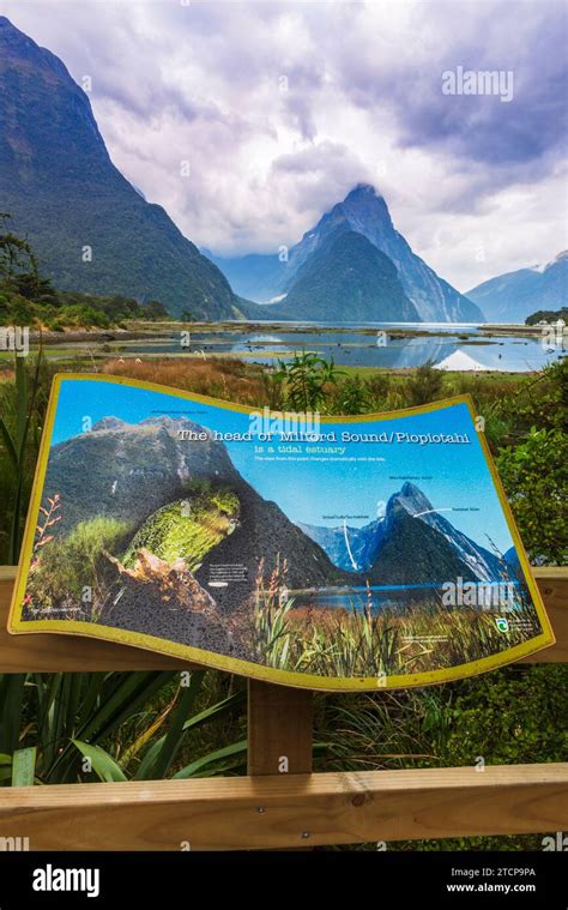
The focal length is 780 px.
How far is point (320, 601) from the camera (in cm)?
131.7
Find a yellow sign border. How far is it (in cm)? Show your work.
Pixel: (229, 661)
Edge pixels: (28, 526), (545, 613)
Span in the image = √((545 - 28)² + (613 - 526)²) = 524 px
Real span ≈ 85.1 cm
Distance = focal length × real span / span in the image = 780 × 85.1 / 524 = 126.7 cm
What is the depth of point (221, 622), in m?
1.28
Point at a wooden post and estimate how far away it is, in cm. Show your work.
Pixel: (279, 729)
Edge pixels: (276, 686), (282, 773)
Span in the image = √((282 - 276)² + (773 - 686)²) = 87 px
Real span ≈ 15.2 cm
Distance = focal length × real span / span in the image = 780 × 15.2 / 87 = 136.3 cm
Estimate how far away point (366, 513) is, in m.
1.39
